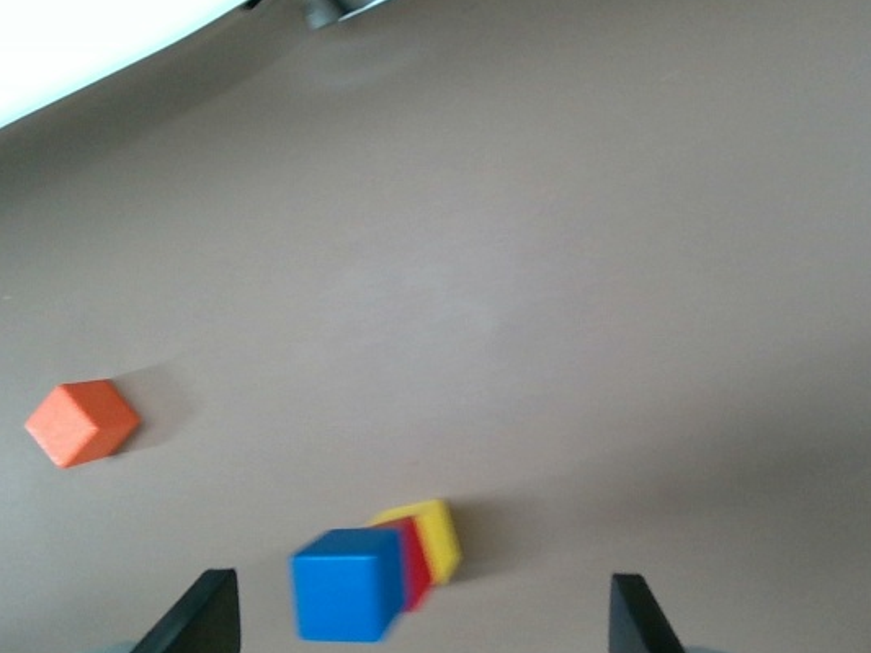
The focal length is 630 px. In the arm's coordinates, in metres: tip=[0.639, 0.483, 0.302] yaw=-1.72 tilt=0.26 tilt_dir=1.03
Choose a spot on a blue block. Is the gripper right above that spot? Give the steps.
Blue block: pixel (347, 577)
Spot straight below the gripper: (556, 434)
Error right in the image ≈ -0.101 m
Error up in the image ≈ -0.062 m
Image right, in the arm's axes = (cos(yaw), sin(yaw)) = (cos(-1.72), sin(-1.72)) = (-0.149, -0.989)
Image up, in the arm's axes = (-sin(yaw), cos(yaw)) = (0.989, -0.149)
Move = error right · image right + error up · image up = -0.101 · (-0.149, -0.989) + (-0.062) · (0.989, -0.149) = (-0.046, 0.109) m
New position = tip + move = (0.639, 0.483) + (-0.046, 0.109) = (0.593, 0.592) m
Length of the move = √((-0.046)² + 0.109²) = 0.118 m
Lined up (within 0.02 m)? 0.118 ≥ 0.02, so no
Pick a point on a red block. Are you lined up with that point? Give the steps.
Red block: pixel (412, 554)
Spot straight below the gripper: (556, 434)
Error right in the image ≈ -0.083 m
Error up in the image ≈ -0.067 m
Image right, in the arm's axes = (cos(yaw), sin(yaw)) = (cos(-1.72), sin(-1.72)) = (-0.149, -0.989)
Image up, in the arm's axes = (-sin(yaw), cos(yaw)) = (0.989, -0.149)
Move = error right · image right + error up · image up = -0.083 · (-0.149, -0.989) + (-0.067) · (0.989, -0.149) = (-0.054, 0.092) m
New position = tip + move = (0.639, 0.483) + (-0.054, 0.092) = (0.585, 0.575) m
Length of the move = √((-0.054)² + 0.092²) = 0.107 m
Lined up (within 0.02 m)? 0.107 ≥ 0.02, so no
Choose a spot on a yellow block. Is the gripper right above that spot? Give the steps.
Yellow block: pixel (430, 513)
Spot straight below the gripper: (556, 434)
Error right in the image ≈ -0.088 m
Error up in the image ≈ -0.055 m
Image right, in the arm's axes = (cos(yaw), sin(yaw)) = (cos(-1.72), sin(-1.72)) = (-0.149, -0.989)
Image up, in the arm's axes = (-sin(yaw), cos(yaw)) = (0.989, -0.149)
Move = error right · image right + error up · image up = -0.088 · (-0.149, -0.989) + (-0.055) · (0.989, -0.149) = (-0.041, 0.095) m
New position = tip + move = (0.639, 0.483) + (-0.041, 0.095) = (0.598, 0.578) m
Length of the move = √((-0.041)² + 0.095²) = 0.103 m
Lined up (within 0.02 m)? 0.103 ≥ 0.02, so no
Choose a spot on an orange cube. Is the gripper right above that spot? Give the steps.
Orange cube: pixel (85, 418)
Spot straight below the gripper: (556, 434)
Error right in the image ≈ -0.360 m
Error up in the image ≈ 0.013 m
Image right, in the arm's axes = (cos(yaw), sin(yaw)) = (cos(-1.72), sin(-1.72)) = (-0.149, -0.989)
Image up, in the arm's axes = (-sin(yaw), cos(yaw)) = (0.989, -0.149)
Move = error right · image right + error up · image up = -0.360 · (-0.149, -0.989) + 0.013 · (0.989, -0.149) = (0.066, 0.354) m
New position = tip + move = (0.639, 0.483) + (0.066, 0.354) = (0.705, 0.837) m
Length of the move = √(0.066² + 0.354²) = 0.360 m
Lined up (within 0.02 m)? 0.360 ≥ 0.02, so no
